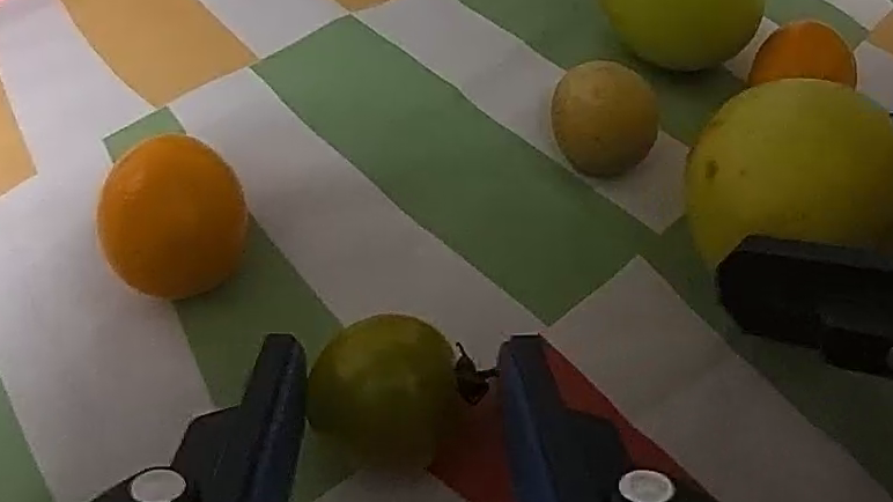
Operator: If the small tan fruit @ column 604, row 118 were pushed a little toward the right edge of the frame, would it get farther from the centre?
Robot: yes
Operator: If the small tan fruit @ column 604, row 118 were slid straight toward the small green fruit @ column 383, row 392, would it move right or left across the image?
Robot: left
